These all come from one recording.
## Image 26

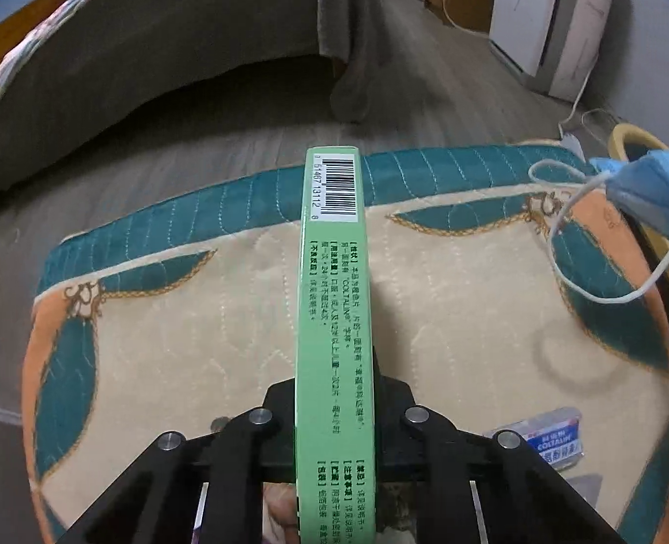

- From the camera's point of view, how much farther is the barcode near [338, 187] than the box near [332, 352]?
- Approx. 2.0 centimetres.
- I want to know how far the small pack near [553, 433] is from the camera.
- Approx. 10.0 centimetres.
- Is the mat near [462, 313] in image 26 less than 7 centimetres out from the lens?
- No.
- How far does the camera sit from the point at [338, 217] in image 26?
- Approx. 8.5 centimetres.
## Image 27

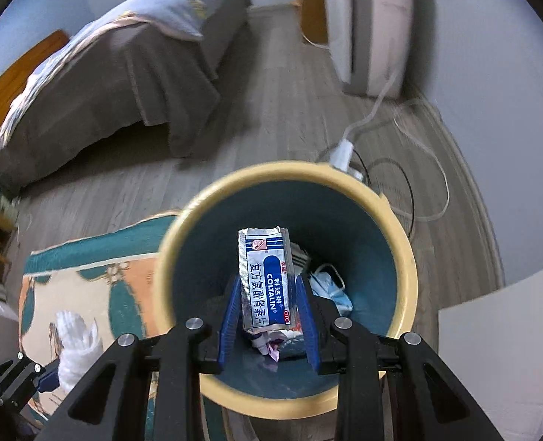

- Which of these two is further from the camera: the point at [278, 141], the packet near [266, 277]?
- The point at [278, 141].
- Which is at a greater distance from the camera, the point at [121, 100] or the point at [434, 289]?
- The point at [121, 100].
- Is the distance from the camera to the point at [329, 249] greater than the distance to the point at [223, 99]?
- No.
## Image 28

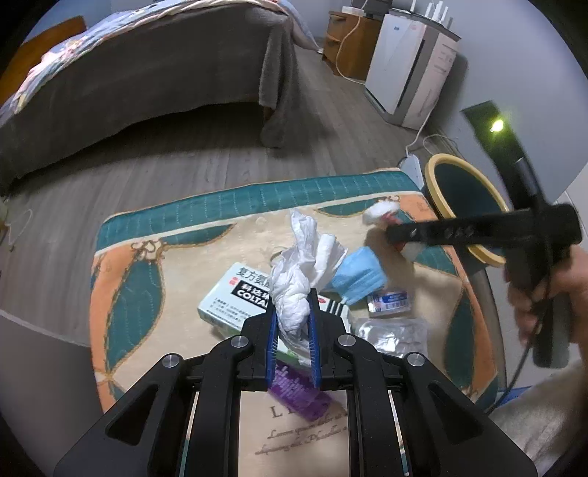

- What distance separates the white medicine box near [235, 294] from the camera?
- Approx. 20.0 centimetres.
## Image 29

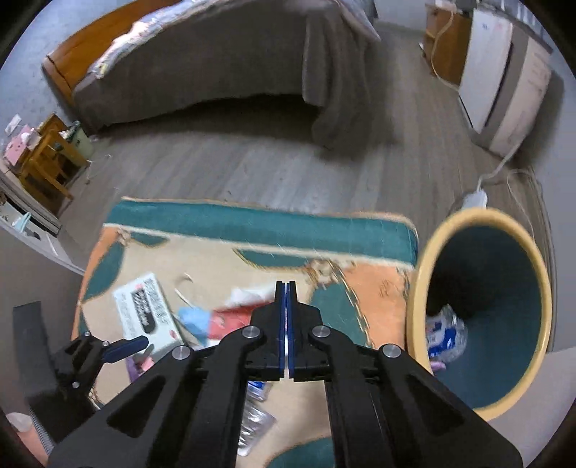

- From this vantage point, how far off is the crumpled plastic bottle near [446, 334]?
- Approx. 29.8 centimetres.
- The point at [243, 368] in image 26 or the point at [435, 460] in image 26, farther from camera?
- The point at [243, 368] in image 26.
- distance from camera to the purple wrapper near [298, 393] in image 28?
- Approx. 16.5 centimetres.
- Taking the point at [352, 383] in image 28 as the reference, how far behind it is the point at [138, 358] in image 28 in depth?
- Approx. 11.5 centimetres.
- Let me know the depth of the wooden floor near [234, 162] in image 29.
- Approx. 66.5 centimetres.
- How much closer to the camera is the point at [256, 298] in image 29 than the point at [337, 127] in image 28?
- 62.4 centimetres.
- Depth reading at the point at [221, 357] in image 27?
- Approx. 6.4 centimetres.
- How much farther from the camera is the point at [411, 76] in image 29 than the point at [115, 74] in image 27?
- 39.9 centimetres.
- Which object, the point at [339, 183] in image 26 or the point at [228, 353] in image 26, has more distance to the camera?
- The point at [228, 353] in image 26.
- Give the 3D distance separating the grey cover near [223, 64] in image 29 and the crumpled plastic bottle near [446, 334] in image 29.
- Approx. 90.2 centimetres.
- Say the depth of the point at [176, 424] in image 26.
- Approx. 12.9 centimetres.
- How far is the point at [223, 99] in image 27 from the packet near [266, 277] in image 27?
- Approx. 89.2 centimetres.
